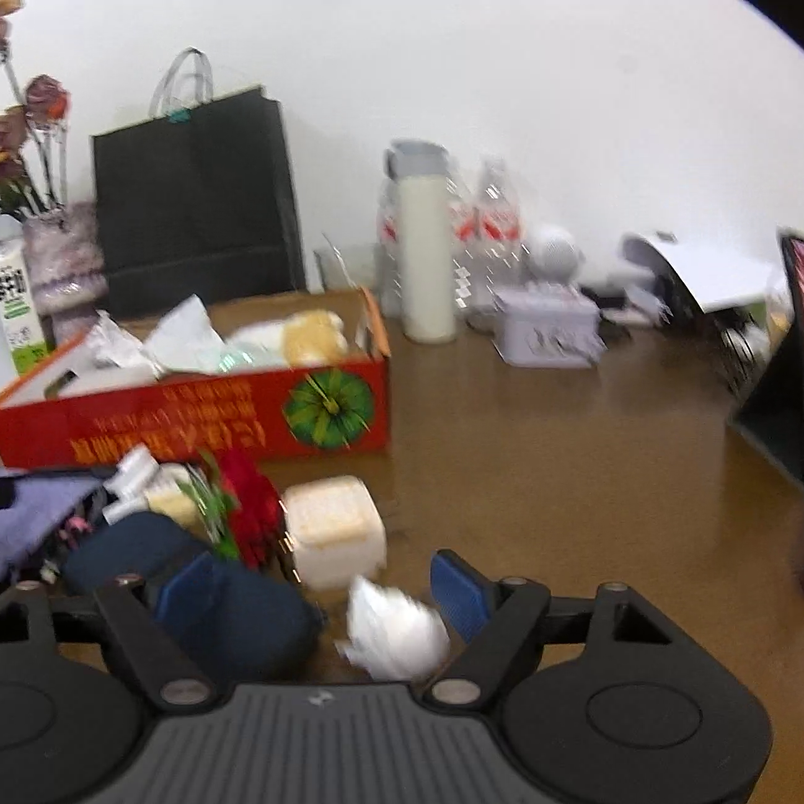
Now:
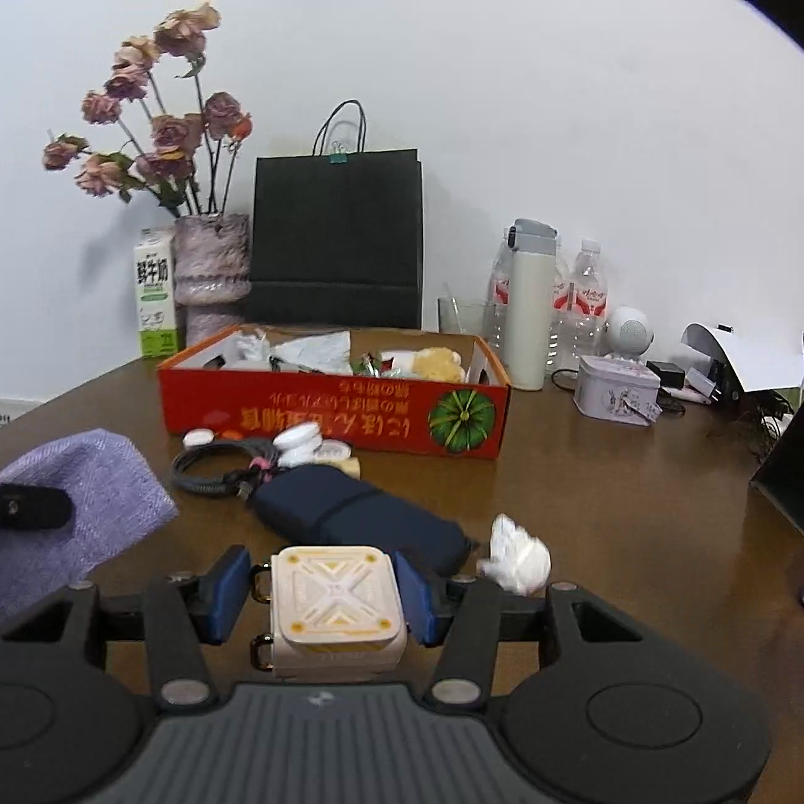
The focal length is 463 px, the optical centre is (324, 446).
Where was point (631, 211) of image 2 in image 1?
[538, 117]
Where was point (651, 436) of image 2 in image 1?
[595, 377]
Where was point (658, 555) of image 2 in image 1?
[617, 570]
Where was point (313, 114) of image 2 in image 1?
[153, 74]
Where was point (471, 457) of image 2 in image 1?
[353, 452]
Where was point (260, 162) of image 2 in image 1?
[96, 140]
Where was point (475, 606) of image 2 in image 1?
on the gripper
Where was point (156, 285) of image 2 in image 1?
[16, 299]
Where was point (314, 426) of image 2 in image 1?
[143, 452]
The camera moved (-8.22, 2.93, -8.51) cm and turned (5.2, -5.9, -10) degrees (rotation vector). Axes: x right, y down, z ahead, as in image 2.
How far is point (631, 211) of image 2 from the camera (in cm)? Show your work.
Match in image 1: (538, 117)
Lens distortion: too large to triangulate
Depth by eye ≈ 54.3 cm
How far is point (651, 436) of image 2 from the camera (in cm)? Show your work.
Match in image 1: (595, 377)
Lens distortion: too large to triangulate
Depth by eye ≈ 44.5 cm
